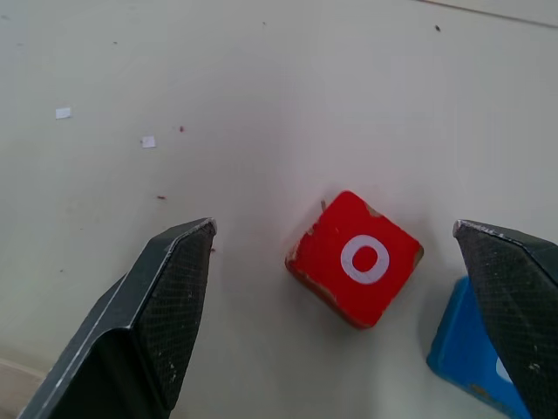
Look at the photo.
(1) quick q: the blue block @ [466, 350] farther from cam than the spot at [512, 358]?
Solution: Yes.
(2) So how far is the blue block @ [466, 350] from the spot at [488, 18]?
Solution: 0.15 meters.
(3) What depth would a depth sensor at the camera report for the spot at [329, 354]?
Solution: 0.10 meters.
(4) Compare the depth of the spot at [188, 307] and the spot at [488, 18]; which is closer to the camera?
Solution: The spot at [188, 307].
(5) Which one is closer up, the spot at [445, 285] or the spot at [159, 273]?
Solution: The spot at [159, 273].
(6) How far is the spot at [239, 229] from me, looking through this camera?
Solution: 0.11 meters.
